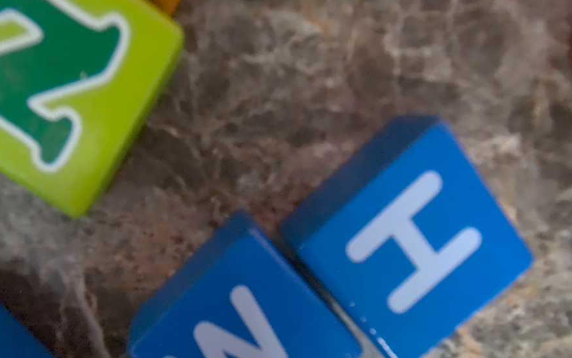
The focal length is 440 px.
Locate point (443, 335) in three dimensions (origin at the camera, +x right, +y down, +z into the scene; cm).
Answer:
(2.6, 2.6, 7.8)

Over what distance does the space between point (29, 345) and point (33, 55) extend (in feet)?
0.161

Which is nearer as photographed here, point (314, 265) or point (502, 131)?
point (314, 265)

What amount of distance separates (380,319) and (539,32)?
0.057m

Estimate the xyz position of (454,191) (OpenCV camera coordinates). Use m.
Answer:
(0.026, 0.002, 0.075)

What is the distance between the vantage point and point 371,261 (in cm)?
7.3

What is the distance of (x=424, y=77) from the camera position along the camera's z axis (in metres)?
0.088

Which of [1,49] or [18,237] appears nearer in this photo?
[1,49]

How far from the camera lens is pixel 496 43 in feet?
0.296

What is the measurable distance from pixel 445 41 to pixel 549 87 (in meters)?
0.022

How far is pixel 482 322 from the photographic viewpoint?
3.86 inches

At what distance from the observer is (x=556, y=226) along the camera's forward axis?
98 mm

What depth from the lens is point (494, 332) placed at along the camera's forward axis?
0.325 ft

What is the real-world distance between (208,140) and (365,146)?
2.9 centimetres

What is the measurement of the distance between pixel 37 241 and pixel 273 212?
0.045 m

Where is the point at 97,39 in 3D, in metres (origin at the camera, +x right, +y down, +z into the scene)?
(-0.025, -0.017, 0.056)

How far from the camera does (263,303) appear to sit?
7.0 centimetres

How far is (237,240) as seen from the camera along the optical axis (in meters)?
0.069

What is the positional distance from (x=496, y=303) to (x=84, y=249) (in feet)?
0.278

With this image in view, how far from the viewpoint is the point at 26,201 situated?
0.073 meters

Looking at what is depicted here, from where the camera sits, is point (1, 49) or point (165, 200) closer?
point (1, 49)
